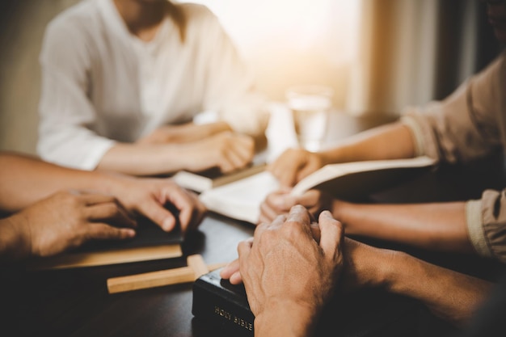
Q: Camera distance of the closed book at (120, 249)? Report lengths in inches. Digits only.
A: 33.7
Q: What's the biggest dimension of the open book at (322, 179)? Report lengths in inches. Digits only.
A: 12.3
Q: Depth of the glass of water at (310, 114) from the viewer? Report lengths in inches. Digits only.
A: 46.6
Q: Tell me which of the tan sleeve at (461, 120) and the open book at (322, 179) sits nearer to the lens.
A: open book
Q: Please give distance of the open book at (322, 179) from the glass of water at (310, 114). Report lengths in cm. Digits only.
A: 28.6
